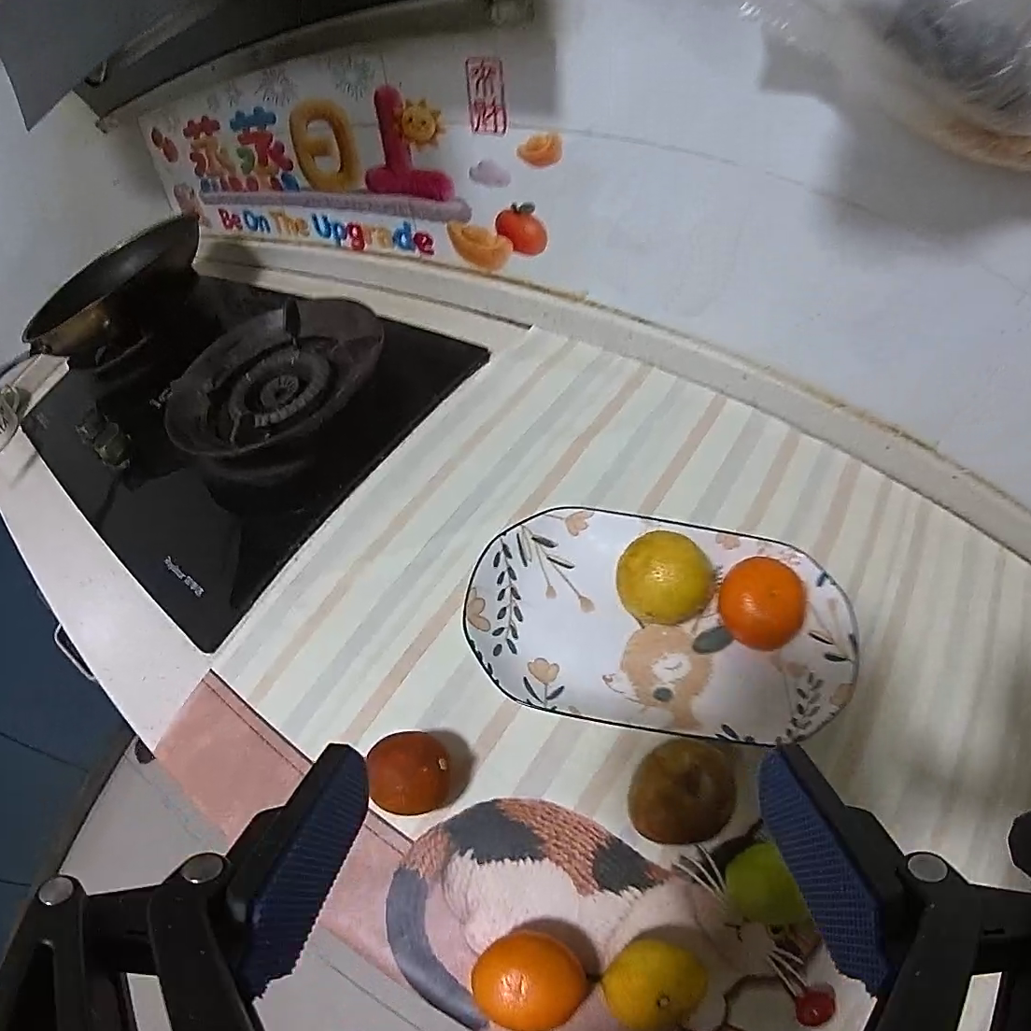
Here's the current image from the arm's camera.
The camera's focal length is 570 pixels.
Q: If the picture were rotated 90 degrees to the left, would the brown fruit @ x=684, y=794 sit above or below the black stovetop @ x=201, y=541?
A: Above.
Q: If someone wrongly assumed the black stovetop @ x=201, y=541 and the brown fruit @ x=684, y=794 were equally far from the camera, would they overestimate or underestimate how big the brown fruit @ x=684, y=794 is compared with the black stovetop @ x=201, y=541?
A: Overestimate.
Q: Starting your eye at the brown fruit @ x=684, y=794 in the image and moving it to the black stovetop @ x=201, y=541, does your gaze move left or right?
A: Left.
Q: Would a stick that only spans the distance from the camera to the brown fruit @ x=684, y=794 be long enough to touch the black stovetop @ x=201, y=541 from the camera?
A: No.
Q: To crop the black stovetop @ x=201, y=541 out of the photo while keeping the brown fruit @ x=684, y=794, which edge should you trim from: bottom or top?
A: Top.
